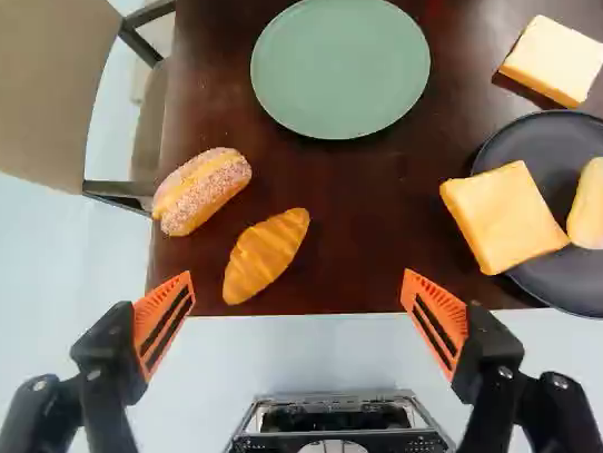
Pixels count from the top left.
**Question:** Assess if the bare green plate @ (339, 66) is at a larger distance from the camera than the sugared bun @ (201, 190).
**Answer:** yes

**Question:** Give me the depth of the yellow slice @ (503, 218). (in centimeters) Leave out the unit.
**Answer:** 29.4

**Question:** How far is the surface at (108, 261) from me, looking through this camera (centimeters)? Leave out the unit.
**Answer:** 113.4

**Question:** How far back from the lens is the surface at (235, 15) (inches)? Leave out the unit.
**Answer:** 16.9

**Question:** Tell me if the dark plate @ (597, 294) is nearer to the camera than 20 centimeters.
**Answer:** no

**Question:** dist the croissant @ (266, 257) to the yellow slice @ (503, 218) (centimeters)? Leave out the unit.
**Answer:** 26.5

